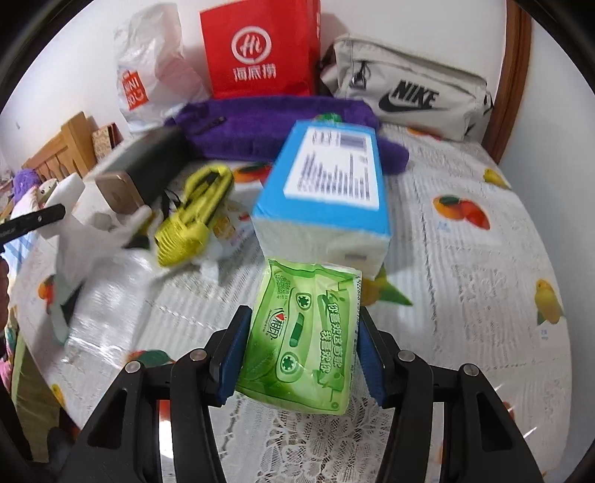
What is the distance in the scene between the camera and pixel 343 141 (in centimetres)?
19.5

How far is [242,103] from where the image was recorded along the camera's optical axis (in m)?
0.402

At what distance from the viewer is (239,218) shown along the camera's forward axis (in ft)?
0.713

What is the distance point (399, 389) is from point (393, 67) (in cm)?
47.0

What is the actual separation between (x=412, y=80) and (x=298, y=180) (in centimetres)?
36.4

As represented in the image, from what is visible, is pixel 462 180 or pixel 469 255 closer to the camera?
pixel 469 255

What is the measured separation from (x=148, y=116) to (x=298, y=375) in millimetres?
591

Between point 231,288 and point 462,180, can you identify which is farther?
point 462,180

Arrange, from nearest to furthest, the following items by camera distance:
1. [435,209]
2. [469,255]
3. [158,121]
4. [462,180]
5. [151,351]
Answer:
[151,351], [469,255], [435,209], [462,180], [158,121]

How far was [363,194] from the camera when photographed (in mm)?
149

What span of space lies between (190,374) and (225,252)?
140 millimetres

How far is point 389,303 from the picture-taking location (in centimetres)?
15.6

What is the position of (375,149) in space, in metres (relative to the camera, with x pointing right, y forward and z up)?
(0.071, 0.190, 0.085)

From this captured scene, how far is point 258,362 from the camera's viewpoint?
86 millimetres

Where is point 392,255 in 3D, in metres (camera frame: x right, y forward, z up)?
(0.082, 0.186, -0.011)

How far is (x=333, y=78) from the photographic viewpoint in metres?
0.376

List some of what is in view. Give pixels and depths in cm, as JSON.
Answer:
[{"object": "blue tissue box", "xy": [328, 185], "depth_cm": 15.4}, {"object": "green tissue pack", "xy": [305, 338], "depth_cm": 9.2}]

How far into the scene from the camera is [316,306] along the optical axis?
0.102 metres
